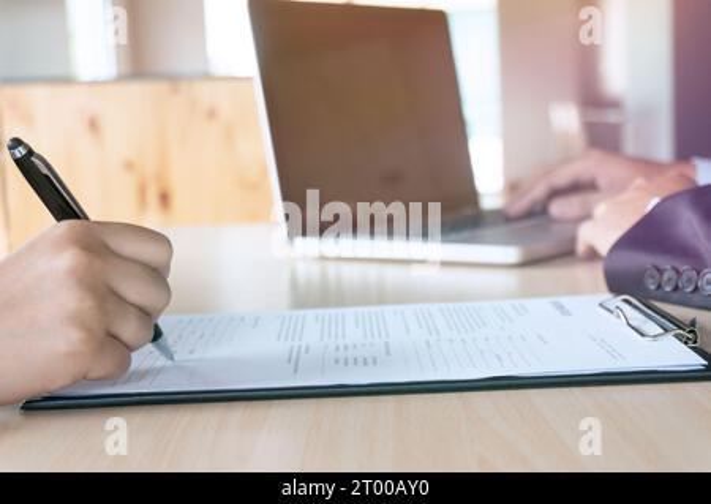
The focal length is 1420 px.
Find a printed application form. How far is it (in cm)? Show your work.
Position in the image: (394, 348)
Edge pixels: (57, 395), (692, 353)
Apparent span = √((692 − 57)² + (395 − 353)²) = 636 px
True span ≈ 29.3 cm
Distance from the camera = focal length × true span / apparent span = 1420 × 29.3 / 636 = 65.4 cm
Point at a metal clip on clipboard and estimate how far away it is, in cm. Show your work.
Position in the image: (653, 318)
Edge pixels: (602, 302), (700, 338)
Apparent span = √((700 − 602)² + (338 − 302)²) = 104 px
True span ≈ 4.9 cm
Distance from the camera = focal length × true span / apparent span = 1420 × 4.9 / 104 = 66.9 cm
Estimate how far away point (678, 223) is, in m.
0.783
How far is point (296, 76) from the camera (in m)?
0.996
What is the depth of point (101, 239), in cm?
62.2
